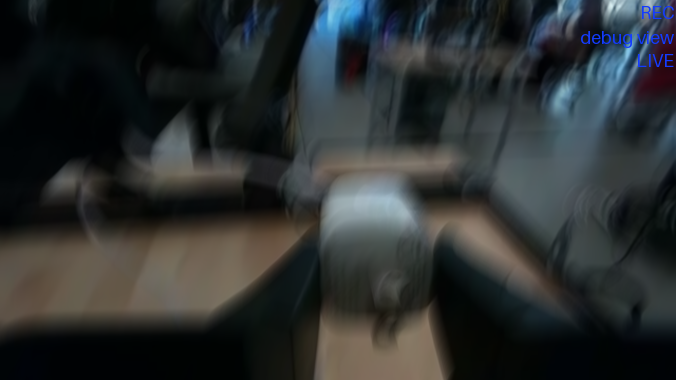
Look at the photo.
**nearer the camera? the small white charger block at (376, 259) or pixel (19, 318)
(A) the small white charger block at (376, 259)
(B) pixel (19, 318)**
A

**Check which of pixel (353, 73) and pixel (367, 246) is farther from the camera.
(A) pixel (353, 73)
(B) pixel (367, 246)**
A

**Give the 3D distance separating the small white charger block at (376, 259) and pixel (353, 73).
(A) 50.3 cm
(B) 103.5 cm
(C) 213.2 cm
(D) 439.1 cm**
D

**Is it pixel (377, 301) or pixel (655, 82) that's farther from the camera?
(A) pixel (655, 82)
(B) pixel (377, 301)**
A

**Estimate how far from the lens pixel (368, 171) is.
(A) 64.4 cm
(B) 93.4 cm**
A

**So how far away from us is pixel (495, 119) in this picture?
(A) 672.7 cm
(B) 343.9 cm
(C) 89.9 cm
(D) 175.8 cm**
B

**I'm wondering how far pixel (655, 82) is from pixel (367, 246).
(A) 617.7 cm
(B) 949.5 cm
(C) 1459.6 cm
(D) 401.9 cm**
D

